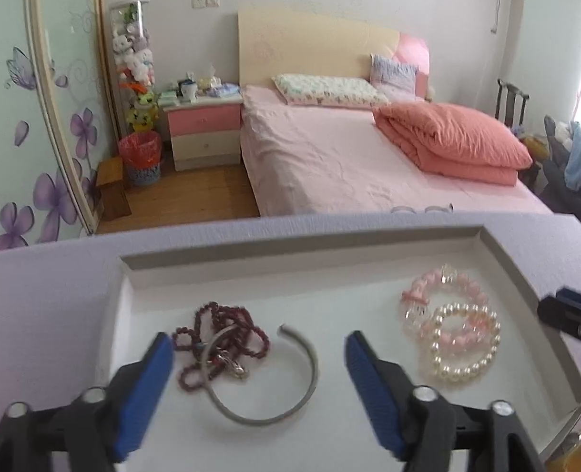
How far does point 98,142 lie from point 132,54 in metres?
0.575

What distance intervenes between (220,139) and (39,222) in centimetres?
115.7

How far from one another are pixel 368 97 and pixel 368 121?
0.814ft

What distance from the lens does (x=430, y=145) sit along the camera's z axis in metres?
1.046

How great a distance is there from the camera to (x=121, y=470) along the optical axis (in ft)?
0.314

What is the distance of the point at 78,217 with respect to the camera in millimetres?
1153

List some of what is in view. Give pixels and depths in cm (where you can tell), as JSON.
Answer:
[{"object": "pearl bracelet", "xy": [466, 348]}, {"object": "white tray", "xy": [361, 250], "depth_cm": 22.6}, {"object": "pink bead bracelet", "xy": [443, 286]}, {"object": "silver open bangle", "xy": [300, 396]}, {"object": "dark red bead strand", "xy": [223, 334]}]

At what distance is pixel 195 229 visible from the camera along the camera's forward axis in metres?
0.252

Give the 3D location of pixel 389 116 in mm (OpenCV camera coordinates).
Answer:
(503, -604, 1331)

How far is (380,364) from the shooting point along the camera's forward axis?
8.8 centimetres

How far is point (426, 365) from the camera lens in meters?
0.170

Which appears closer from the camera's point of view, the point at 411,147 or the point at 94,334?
the point at 94,334

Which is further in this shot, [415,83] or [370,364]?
[415,83]

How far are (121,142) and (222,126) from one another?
62.5 centimetres

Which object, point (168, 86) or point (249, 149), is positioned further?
point (168, 86)

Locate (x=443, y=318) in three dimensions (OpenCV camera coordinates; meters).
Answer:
(0.112, 0.056, 0.186)

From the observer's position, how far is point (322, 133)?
1255mm

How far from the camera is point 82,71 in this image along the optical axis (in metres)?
1.094
